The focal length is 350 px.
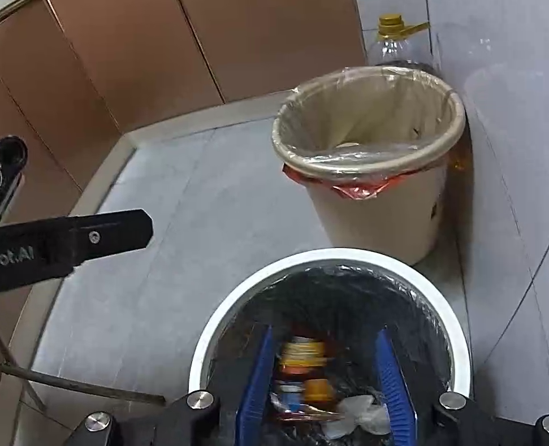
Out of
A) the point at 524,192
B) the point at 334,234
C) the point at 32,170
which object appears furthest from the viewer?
the point at 32,170

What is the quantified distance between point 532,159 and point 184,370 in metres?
0.62

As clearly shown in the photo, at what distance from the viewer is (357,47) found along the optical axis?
82.7cm

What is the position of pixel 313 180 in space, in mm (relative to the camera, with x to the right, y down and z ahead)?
(47, -53, 427)

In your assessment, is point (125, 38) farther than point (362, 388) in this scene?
Yes

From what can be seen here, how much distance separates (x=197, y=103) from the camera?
3.463ft

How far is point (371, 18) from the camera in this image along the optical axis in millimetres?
610

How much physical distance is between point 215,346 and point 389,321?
182mm

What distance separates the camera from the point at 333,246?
2.042 ft

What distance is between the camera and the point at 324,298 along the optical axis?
367 millimetres

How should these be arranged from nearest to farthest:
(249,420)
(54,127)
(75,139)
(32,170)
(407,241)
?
(249,420) → (407,241) → (32,170) → (54,127) → (75,139)

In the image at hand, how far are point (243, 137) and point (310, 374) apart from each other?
0.81 m

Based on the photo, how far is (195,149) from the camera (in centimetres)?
108.4

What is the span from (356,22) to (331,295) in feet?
2.40

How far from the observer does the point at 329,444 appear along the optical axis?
12.35 inches

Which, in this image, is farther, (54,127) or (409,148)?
(54,127)

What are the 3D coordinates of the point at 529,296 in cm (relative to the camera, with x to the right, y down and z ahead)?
(19.8, 5.6, 21.6)

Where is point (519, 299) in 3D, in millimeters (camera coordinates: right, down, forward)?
(210, 64, 242)

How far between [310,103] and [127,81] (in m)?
0.77

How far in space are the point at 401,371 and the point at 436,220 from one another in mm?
473

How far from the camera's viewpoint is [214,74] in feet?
3.17

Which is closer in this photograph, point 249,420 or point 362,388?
point 249,420

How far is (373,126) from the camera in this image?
58.9 cm
